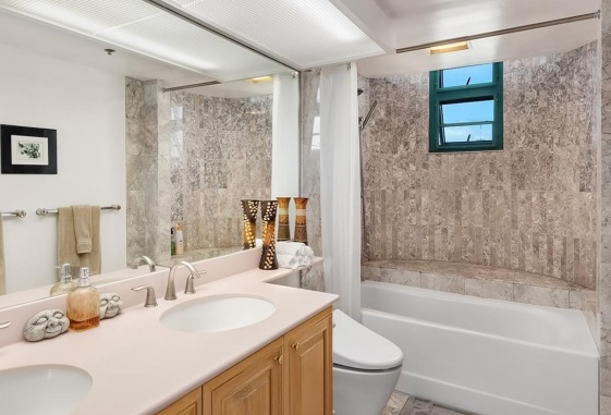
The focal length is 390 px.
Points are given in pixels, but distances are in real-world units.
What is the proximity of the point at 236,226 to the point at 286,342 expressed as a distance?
877 millimetres

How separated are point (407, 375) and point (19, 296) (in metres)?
2.40

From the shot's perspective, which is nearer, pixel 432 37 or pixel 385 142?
pixel 432 37

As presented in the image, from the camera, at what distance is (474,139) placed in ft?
12.2

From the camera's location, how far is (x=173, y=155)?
1.71 m

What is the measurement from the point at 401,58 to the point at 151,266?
2439 mm

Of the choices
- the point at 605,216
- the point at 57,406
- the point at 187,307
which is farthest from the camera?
the point at 605,216

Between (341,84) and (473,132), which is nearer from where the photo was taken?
(341,84)

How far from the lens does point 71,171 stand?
1.31 metres

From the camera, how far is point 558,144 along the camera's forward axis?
334cm

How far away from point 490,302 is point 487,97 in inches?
70.5

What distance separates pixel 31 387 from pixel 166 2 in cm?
154

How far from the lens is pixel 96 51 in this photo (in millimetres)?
1414

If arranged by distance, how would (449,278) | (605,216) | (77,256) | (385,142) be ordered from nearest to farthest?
(77,256) < (605,216) < (449,278) < (385,142)

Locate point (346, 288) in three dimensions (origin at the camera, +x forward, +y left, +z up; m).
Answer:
(2.77, -0.27, -0.55)

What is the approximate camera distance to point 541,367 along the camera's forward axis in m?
2.42

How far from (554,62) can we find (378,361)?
287cm

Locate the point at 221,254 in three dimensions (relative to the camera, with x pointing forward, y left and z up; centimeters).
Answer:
(209, 46, -25)

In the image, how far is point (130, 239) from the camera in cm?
155

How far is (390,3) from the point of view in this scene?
221cm

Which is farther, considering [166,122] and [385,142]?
[385,142]

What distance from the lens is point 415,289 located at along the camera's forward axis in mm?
3416

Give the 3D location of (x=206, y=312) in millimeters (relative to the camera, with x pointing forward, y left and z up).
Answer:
(1731, 450, -466)
